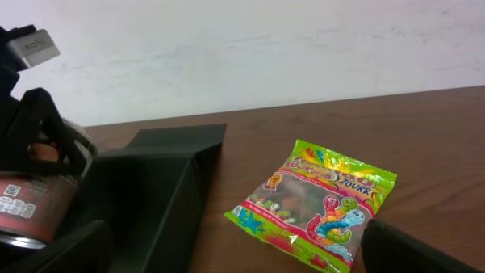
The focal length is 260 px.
Prompt: Advance the TCP 8 inches along its approach direction: would it remain short of the gummy bag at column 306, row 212?
Response: no

Prompt: Relative to the gripper, how far over to the left or right is the gummy bag? Answer in a sentence.
Response: My estimate is 3.1 inches to the right.

